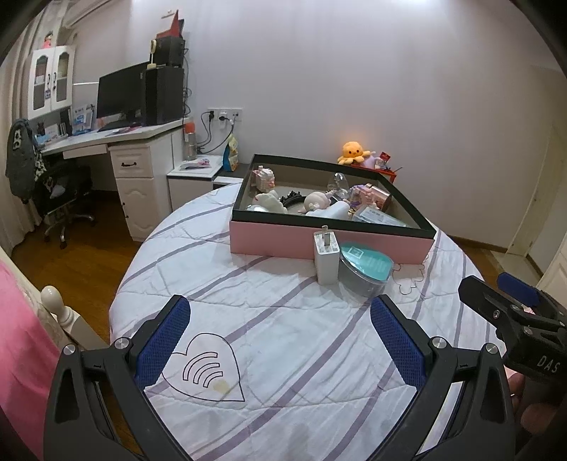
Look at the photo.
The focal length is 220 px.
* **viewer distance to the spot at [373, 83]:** 109 cm
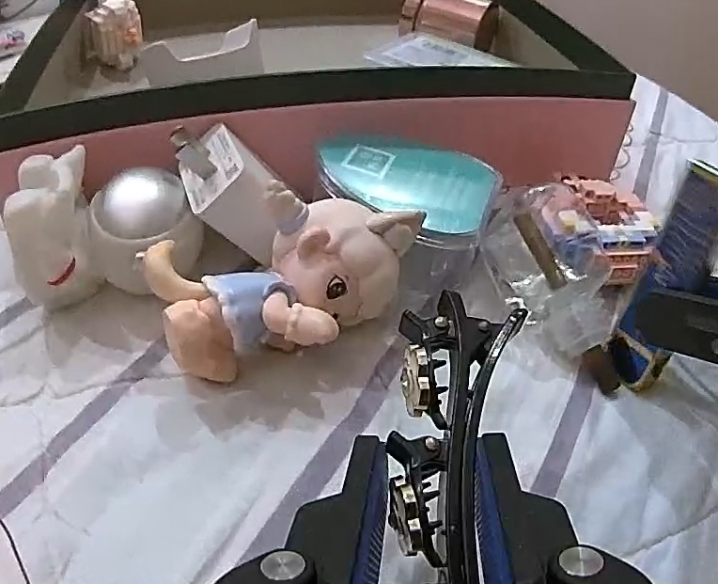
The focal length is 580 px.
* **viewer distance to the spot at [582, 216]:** 21 cm
